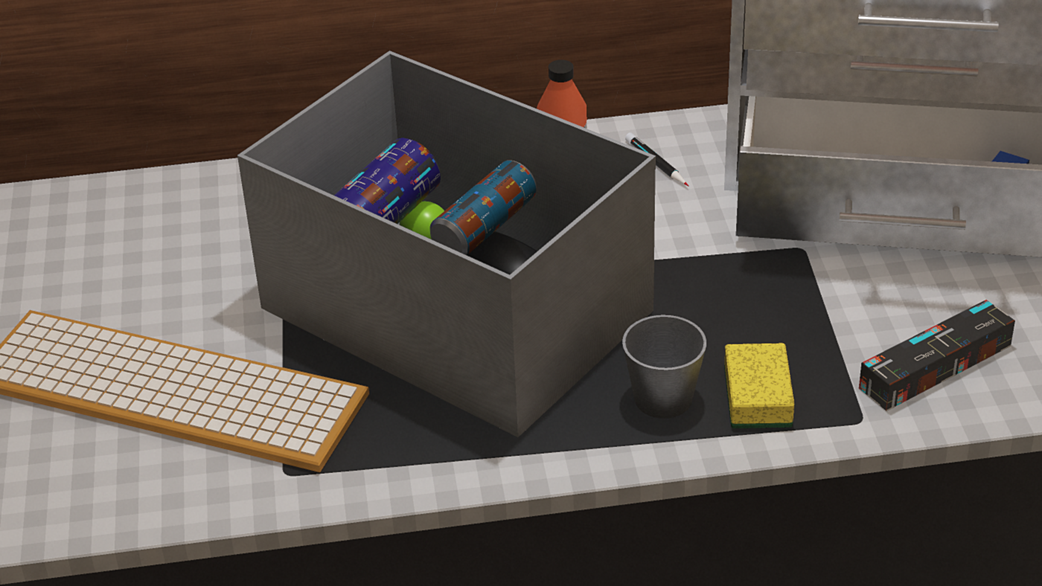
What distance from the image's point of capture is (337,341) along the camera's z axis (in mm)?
2172

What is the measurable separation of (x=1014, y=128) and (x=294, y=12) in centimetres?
94.3

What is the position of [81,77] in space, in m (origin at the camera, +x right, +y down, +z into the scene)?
(-0.588, -0.288, 2.541)

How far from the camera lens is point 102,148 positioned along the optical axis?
2616mm

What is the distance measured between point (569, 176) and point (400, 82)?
0.252m

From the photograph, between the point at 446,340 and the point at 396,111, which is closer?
the point at 446,340

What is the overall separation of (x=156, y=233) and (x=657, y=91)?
0.756 metres

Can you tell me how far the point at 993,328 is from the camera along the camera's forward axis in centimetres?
210.6

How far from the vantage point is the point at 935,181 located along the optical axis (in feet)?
7.194

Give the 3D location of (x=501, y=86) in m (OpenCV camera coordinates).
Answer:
(-0.027, -0.288, 2.646)

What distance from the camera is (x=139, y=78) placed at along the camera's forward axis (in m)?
2.555

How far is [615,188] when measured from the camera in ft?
6.644

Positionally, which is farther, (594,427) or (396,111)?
(396,111)

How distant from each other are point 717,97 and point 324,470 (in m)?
0.966

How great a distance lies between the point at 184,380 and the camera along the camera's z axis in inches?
83.44

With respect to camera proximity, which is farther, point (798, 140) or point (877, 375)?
point (798, 140)

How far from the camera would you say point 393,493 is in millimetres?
1995

